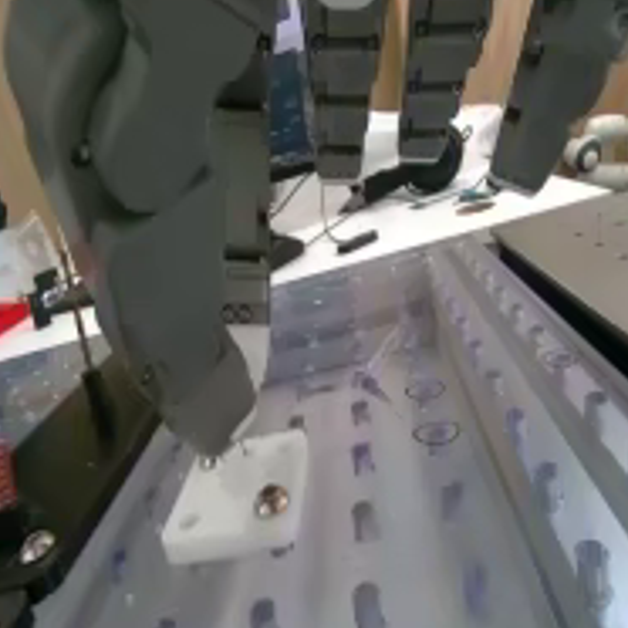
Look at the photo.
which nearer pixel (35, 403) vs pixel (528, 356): Pixel (528, 356).
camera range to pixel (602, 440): 127 mm.
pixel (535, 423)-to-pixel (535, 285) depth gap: 122 mm.
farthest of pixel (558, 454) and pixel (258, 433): Pixel (258, 433).
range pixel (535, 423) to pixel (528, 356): 38 mm.
